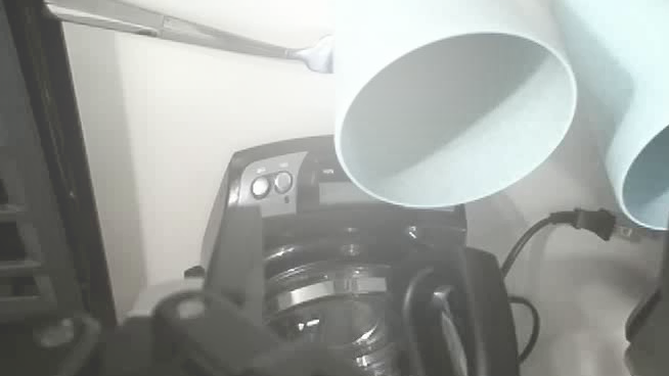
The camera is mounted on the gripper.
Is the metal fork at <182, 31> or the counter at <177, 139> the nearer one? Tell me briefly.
The metal fork is nearer.

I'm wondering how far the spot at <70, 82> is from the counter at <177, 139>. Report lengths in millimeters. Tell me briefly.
Looks like 71 mm.

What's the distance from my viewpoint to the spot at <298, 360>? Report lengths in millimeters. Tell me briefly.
Close to 98 mm.

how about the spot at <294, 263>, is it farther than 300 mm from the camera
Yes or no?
Yes

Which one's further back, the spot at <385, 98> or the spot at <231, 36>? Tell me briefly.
The spot at <231, 36> is further.

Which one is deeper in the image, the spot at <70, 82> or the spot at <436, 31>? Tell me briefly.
The spot at <70, 82> is more distant.

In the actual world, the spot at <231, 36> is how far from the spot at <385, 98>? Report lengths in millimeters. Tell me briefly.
Around 99 mm.

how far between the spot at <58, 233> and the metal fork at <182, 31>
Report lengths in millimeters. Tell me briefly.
Approximately 151 mm.

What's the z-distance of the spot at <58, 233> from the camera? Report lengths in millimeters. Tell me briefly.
439 mm from the camera.

